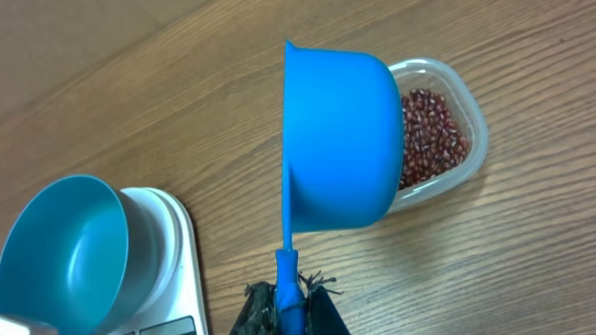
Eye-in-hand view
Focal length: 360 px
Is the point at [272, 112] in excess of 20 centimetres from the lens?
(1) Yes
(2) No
(1)
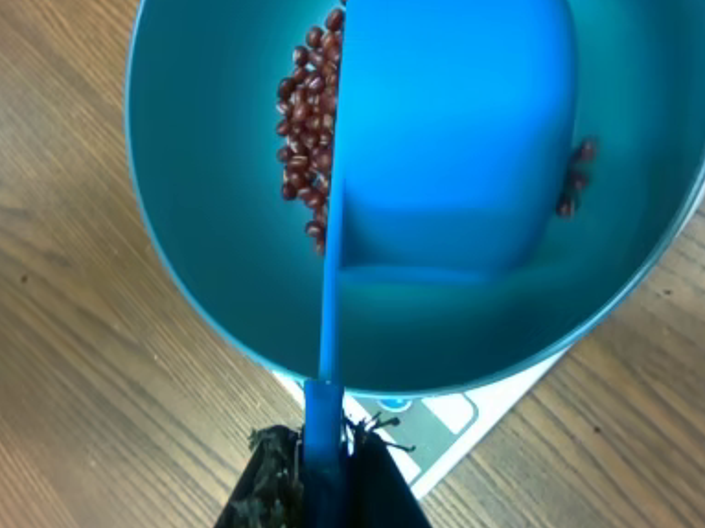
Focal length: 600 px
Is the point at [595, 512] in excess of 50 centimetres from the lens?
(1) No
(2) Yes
(1)
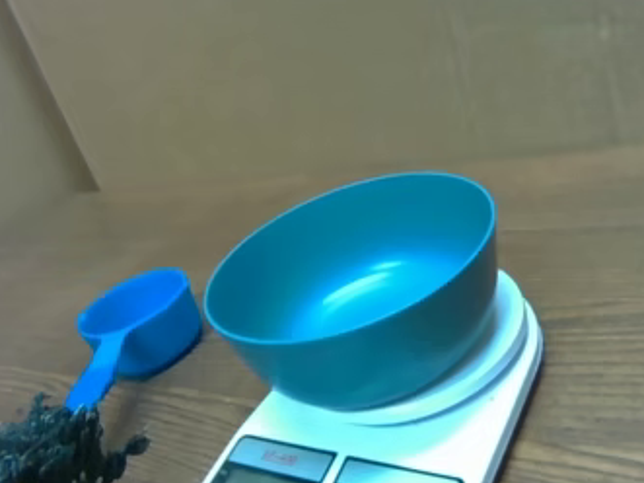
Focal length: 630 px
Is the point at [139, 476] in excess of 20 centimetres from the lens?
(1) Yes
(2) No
(1)
